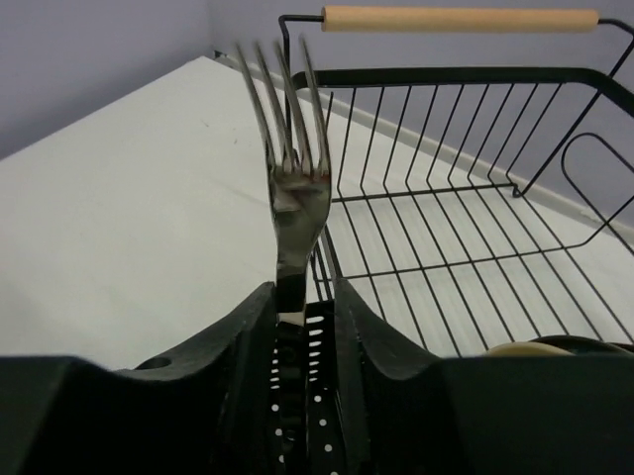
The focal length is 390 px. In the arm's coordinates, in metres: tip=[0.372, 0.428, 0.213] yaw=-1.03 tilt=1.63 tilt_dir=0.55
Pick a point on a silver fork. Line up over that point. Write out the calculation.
Silver fork: at (289, 168)
Where the gripper would land: (305, 290)
Offset right in the image: about -0.007 m
Offset up in the image: about 0.004 m
Image right, in the arm's axes = (cos(yaw), sin(yaw)) = (cos(-1.03), sin(-1.03)) = (0.515, -0.857)
Image up, in the arm's axes = (-sin(yaw), cos(yaw)) = (0.857, 0.515)
Move = offset right * image right + offset up * image up = -0.007 * (0.515, -0.857) + 0.004 * (0.857, 0.515) = (0.000, 0.008) m
Goal = tip + move = (0.372, 0.428) + (0.000, 0.008) = (0.372, 0.436) m
Distance to move = sqrt(0.000^2 + 0.008^2) = 0.008 m
Lined up already (within 0.02 m)? 0.008 < 0.02, so yes
